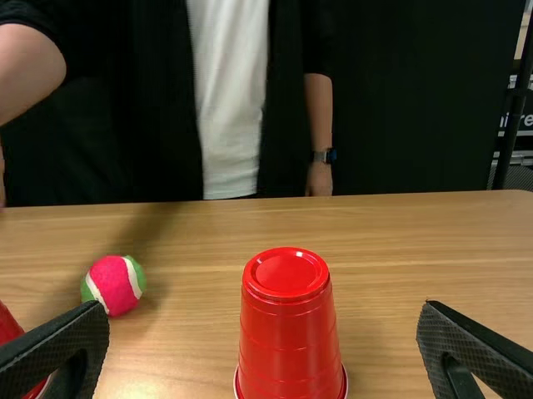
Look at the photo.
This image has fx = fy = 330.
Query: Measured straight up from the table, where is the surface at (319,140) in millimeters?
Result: 95 mm
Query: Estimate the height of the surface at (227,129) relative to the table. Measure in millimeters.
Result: 134 mm
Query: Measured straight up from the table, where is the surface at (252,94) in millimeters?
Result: 195 mm
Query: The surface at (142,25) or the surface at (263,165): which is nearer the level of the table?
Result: the surface at (263,165)
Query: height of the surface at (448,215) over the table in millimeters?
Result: 0 mm
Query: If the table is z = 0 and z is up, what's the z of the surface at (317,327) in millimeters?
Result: 86 mm
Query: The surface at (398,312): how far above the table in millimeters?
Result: 0 mm
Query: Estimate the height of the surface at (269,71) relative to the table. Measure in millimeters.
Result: 233 mm
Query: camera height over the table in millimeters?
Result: 257 mm
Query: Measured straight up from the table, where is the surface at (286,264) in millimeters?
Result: 114 mm
